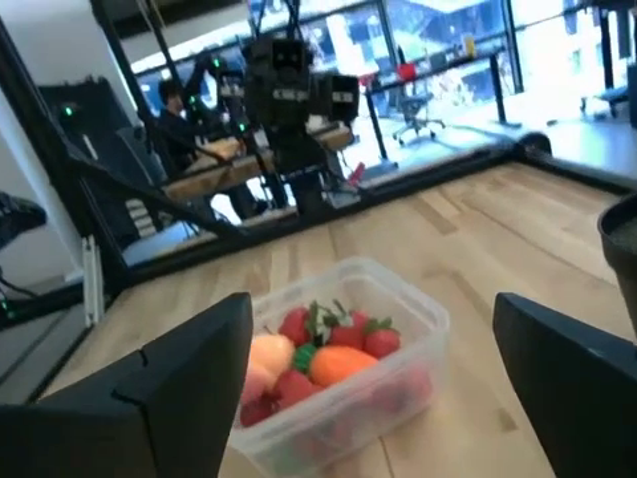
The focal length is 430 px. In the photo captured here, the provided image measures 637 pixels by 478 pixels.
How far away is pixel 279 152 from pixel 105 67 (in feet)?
11.777

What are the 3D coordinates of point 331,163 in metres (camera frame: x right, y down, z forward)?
(0.024, -0.132, 0.761)

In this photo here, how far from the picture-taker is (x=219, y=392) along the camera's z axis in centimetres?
8.4

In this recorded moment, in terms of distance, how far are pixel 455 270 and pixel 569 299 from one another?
0.129m

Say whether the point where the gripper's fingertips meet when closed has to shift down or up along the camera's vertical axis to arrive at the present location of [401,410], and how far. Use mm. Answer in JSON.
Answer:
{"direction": "down", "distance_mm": 99}

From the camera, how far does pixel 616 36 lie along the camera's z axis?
139.45 inches

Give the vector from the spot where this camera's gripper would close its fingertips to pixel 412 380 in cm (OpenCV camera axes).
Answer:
(4.4, 7.4, 17.1)

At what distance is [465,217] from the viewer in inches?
23.43

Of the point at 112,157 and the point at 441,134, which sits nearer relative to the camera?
the point at 112,157

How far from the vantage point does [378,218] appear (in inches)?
27.55

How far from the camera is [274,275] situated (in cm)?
62.2

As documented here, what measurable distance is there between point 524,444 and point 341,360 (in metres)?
0.135

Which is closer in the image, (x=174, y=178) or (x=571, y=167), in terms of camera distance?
(x=571, y=167)

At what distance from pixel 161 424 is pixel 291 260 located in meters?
0.587

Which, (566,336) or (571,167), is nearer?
(566,336)

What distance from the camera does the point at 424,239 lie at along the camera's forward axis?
0.570m

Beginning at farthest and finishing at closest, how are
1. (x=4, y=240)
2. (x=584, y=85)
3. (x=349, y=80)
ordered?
1. (x=584, y=85)
2. (x=4, y=240)
3. (x=349, y=80)

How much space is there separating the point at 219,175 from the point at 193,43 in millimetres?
3207

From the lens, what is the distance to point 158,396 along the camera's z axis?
0.062 meters

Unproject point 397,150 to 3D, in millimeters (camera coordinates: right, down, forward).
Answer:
(736, -816, 3952)

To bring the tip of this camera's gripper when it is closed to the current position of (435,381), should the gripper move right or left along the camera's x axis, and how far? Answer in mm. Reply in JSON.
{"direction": "right", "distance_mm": 65}

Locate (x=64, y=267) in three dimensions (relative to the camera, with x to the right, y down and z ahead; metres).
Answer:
(-2.279, 0.257, 4.002)

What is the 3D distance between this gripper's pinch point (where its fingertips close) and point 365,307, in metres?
0.306

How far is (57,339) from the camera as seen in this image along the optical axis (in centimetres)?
67.2

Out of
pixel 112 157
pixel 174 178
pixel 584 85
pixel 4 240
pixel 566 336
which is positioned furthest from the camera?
pixel 584 85

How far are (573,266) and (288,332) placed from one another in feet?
0.927

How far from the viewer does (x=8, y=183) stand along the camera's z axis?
3.552m
